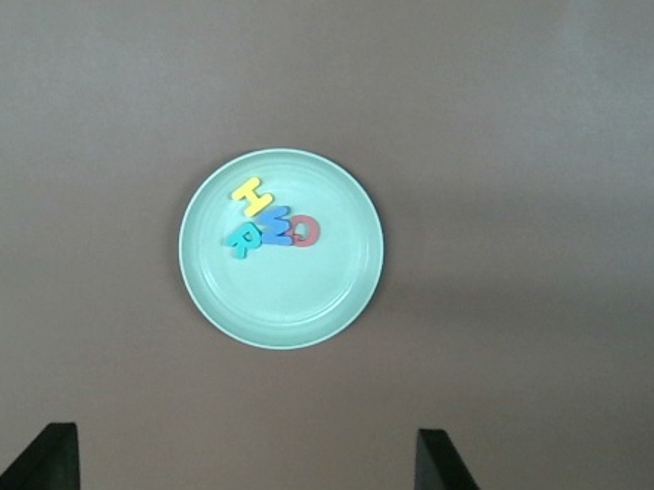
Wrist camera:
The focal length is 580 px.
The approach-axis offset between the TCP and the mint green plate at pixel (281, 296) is 16.7 in.
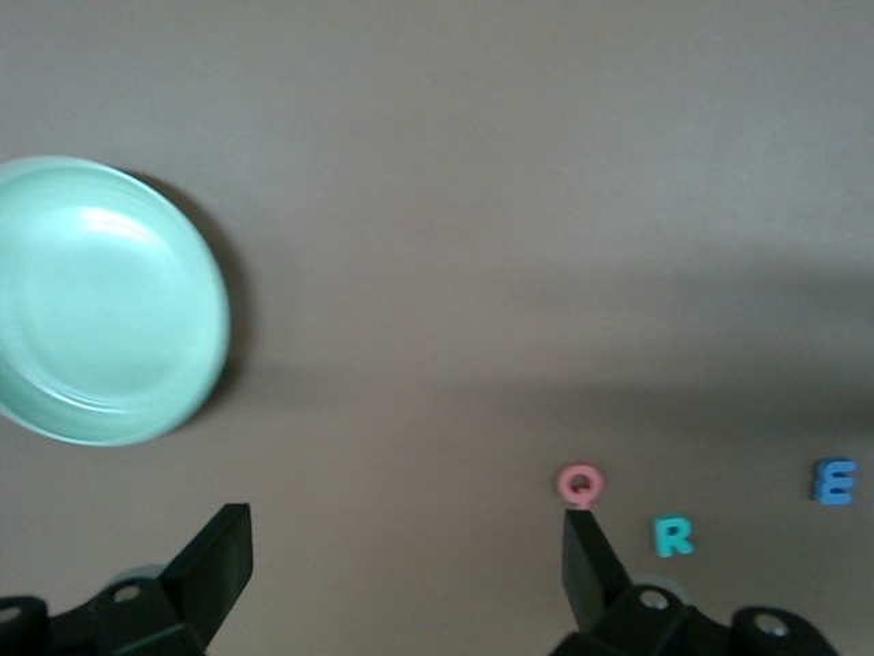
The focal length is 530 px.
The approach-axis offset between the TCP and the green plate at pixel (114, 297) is 8.7 in.
